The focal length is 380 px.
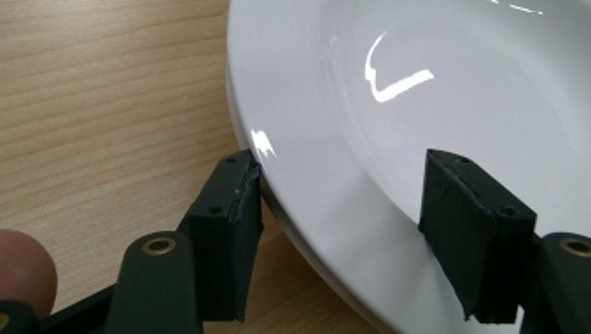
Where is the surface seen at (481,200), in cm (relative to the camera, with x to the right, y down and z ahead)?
(3.6, 0.6, 7.2)

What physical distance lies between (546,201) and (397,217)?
0.112 m

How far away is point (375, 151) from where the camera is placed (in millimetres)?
153

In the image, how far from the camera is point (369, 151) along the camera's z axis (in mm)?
150

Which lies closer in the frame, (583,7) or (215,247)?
(215,247)

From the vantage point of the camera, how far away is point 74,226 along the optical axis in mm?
124

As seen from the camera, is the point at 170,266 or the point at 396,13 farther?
the point at 396,13

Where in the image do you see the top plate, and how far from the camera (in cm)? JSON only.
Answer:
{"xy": [464, 62], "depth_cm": 18.5}

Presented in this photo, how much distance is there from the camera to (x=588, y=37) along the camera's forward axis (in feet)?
0.586

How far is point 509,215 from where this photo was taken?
6.6 cm

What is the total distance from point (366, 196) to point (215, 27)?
13.7 cm

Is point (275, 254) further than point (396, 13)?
No

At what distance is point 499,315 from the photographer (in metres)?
0.071

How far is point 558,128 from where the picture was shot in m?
0.188

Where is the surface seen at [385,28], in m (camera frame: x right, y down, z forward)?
(0.041, -0.063, 0.170)

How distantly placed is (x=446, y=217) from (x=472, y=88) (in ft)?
0.411

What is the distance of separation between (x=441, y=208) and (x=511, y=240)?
0.76 inches

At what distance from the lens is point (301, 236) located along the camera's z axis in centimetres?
9.0
